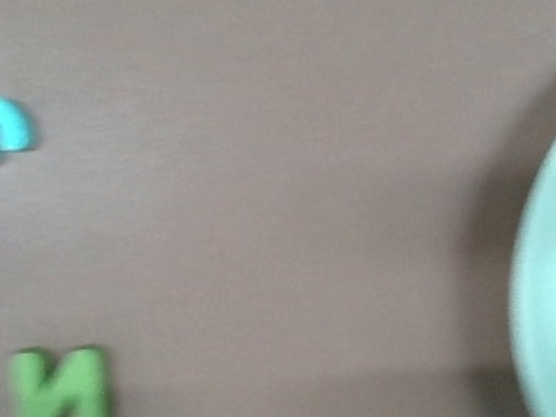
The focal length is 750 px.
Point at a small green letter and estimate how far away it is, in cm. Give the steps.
Location: (78, 394)
Edges: (15, 394), (107, 391)
Size in pixels = √((107 - 15)² + (394 - 391)²) = 92 px
Real size ≈ 3.2 cm
Depth = focal length · real size / size in pixels = 750 · 3.2 / 92 = 26.1 cm
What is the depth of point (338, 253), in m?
0.266
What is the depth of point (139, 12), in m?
0.257
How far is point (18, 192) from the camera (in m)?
0.262
